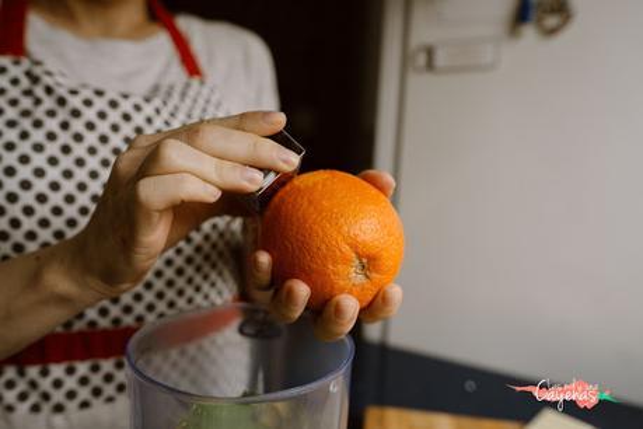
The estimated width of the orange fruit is 8.2 cm.
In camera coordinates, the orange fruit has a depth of 37.2 cm.
